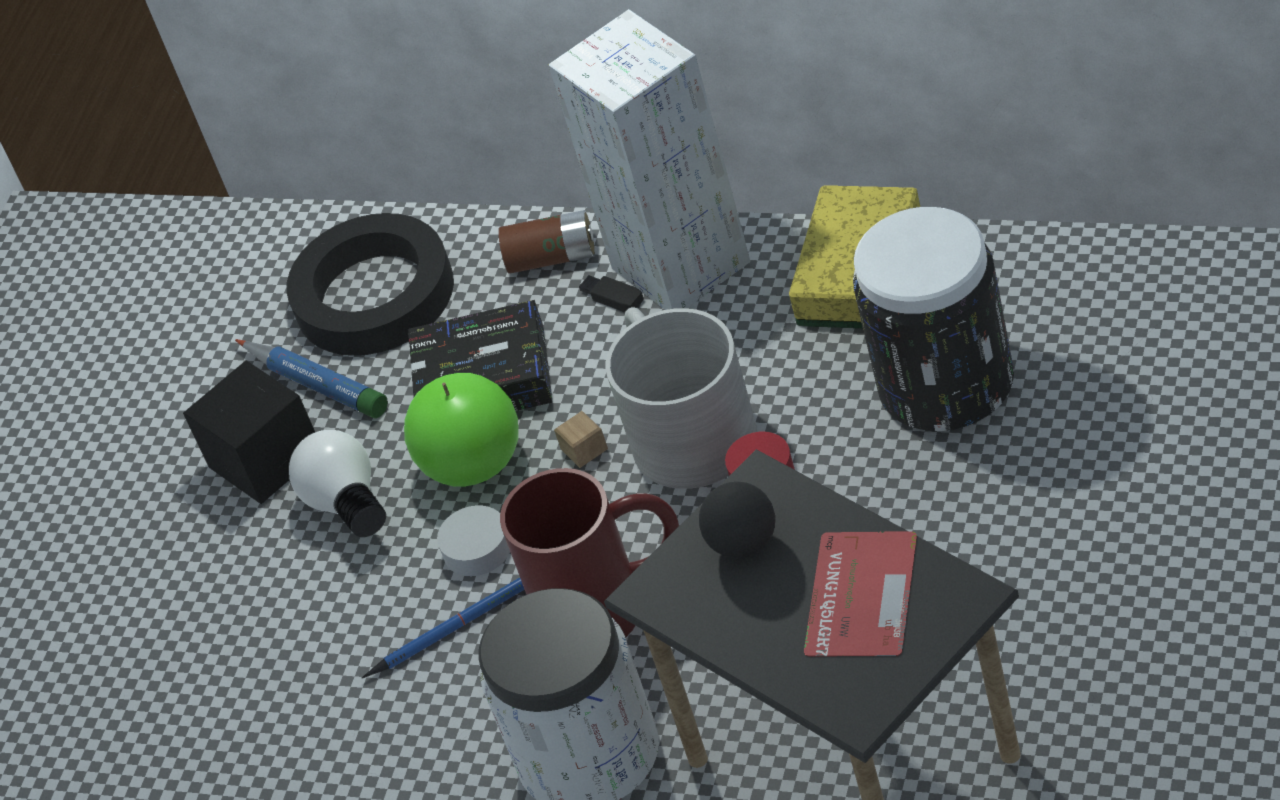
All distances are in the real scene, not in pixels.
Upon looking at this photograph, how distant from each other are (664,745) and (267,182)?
98.6cm

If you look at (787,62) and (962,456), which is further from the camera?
(787,62)

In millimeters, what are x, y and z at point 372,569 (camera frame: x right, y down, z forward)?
(-172, 109, 2026)

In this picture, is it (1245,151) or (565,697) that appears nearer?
(565,697)

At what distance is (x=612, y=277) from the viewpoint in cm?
216.0

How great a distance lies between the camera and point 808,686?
1693 mm

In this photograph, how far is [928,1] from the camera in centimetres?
236.9

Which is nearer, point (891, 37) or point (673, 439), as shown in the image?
point (673, 439)

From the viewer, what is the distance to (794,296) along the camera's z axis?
2068 millimetres

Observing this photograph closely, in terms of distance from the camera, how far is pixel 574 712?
5.875ft

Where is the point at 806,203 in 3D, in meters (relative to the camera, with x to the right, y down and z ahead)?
(0.136, -0.161, 2.571)

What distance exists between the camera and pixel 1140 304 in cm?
203.9

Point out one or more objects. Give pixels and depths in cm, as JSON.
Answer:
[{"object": "bulb", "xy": [337, 480], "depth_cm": 202.7}, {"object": "plug", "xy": [612, 293], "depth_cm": 213.5}]

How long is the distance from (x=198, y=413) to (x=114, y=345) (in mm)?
173

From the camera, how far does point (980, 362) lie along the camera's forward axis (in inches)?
77.17

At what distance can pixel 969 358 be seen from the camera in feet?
6.404

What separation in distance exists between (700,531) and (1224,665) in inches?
12.63

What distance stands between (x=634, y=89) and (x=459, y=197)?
2.285 feet
